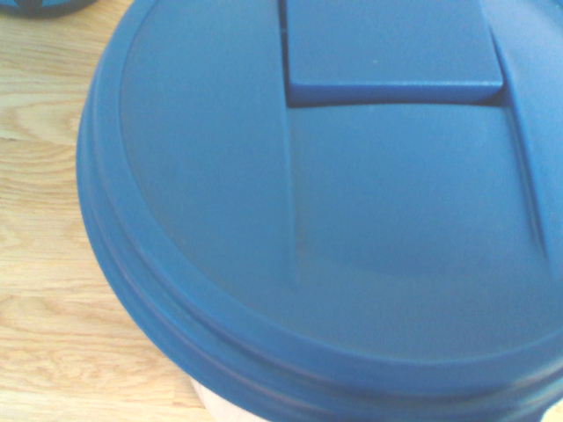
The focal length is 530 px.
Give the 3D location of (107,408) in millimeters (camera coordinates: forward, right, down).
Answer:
(283, -92, 106)

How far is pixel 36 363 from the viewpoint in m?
0.289

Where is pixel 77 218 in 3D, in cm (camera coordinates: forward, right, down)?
(32.8, -12.5, 0.7)

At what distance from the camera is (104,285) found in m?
0.312

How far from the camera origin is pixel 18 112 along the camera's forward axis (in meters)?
0.359

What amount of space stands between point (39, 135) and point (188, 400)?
0.197 metres

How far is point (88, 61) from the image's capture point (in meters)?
0.383

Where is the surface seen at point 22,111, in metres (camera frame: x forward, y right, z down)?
(0.360, -0.174, -0.064)

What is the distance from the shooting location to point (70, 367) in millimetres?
290

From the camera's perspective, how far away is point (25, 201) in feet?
1.085

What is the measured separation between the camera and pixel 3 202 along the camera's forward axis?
329mm

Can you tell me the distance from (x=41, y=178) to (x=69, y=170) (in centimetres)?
1.7

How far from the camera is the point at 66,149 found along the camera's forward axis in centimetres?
35.0

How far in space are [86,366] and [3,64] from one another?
22.2cm

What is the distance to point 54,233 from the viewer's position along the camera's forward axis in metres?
0.324

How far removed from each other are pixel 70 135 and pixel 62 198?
0.047 meters

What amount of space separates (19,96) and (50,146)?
0.155 ft
